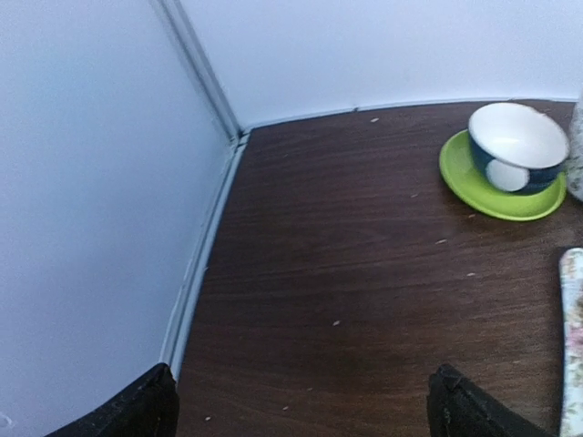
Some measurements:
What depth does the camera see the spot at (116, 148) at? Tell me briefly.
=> Estimated at 0.279 meters.
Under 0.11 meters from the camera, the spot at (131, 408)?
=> Yes.
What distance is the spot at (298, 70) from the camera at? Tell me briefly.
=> Approximately 0.436 meters.
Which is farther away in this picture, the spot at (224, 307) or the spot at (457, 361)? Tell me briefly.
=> The spot at (224, 307), by depth.
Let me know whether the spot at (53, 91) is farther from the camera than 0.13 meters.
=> Yes.
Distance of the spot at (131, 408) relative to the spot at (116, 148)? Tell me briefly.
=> They're about 0.292 meters apart.
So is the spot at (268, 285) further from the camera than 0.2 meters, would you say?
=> Yes.
